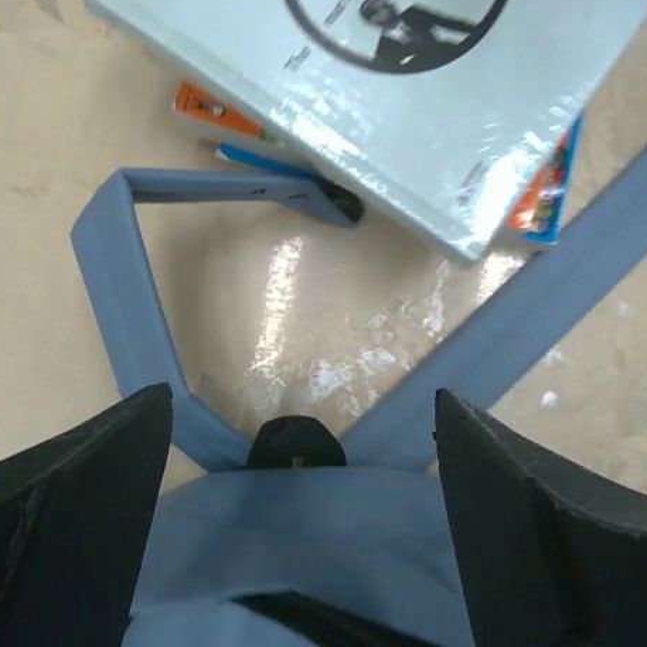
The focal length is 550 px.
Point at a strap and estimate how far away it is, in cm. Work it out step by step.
Position in the image: (503, 339)
Endpoints: (525, 265), (578, 321)
Size in the image = sqrt((578 - 525)^2 + (321 - 265)^2) = 77 px
Actual size: about 4.5 cm
Depth = focal length * actual size / size in the image = 550 * 4.5 / 77 = 32.1 cm
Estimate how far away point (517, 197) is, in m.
0.240
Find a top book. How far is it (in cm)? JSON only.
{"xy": [428, 87], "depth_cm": 24.3}
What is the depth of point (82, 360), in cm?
32.7
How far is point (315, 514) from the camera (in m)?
0.252
